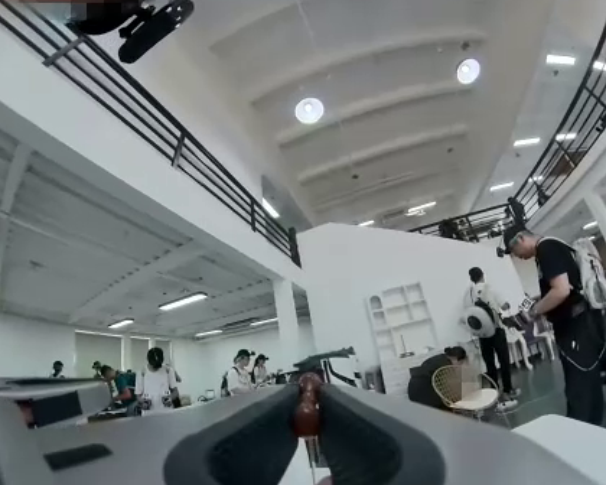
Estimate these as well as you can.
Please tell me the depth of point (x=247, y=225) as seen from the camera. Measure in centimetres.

321.0 centimetres.

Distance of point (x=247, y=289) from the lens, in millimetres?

4474 millimetres.

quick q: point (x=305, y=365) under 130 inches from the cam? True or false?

True.

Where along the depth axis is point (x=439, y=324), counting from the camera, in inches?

126.7 inches.

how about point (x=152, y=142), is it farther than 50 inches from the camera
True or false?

True.

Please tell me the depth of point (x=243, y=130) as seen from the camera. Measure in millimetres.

4210 millimetres.

